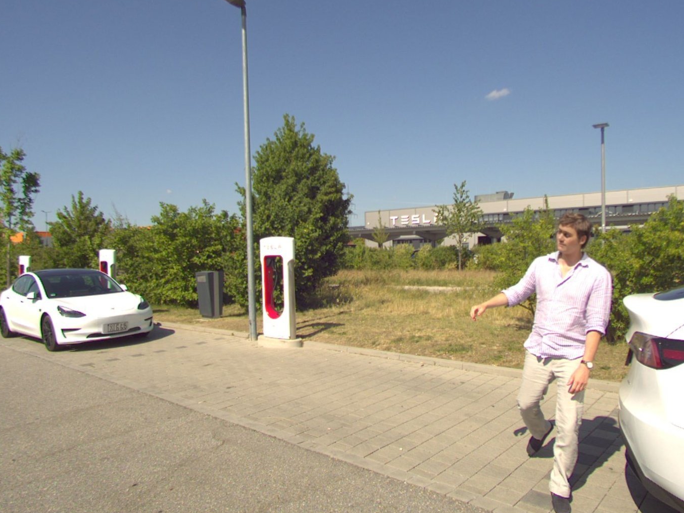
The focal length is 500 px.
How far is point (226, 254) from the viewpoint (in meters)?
13.2

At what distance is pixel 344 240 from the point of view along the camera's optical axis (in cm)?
1627

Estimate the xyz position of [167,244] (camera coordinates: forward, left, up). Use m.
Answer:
(14.60, 5.10, 0.33)

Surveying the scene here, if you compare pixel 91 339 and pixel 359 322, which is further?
pixel 359 322

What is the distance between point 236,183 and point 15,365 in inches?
414

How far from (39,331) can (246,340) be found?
13.0ft

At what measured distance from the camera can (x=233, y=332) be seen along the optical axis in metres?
9.75

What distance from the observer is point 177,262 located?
15.2 metres

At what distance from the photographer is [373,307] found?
40.0ft

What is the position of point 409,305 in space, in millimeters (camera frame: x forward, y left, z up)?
(11880, -1595, -1120)

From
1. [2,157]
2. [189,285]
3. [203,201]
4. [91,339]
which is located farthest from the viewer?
[2,157]

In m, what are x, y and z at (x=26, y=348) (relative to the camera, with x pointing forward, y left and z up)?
(9.57, 6.02, -1.71)

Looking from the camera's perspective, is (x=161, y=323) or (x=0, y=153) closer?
(x=161, y=323)

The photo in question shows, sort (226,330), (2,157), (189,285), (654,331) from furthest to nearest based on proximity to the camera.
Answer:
(2,157)
(189,285)
(226,330)
(654,331)

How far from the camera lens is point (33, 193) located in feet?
69.7

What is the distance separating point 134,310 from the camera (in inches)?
377

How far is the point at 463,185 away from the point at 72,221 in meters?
24.1

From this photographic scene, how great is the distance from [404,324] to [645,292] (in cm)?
650

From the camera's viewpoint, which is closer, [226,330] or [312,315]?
[226,330]

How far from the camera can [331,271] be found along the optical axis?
16.2 metres

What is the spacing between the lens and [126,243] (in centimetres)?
1645

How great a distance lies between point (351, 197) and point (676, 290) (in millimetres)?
14696

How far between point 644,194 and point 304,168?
5839 cm
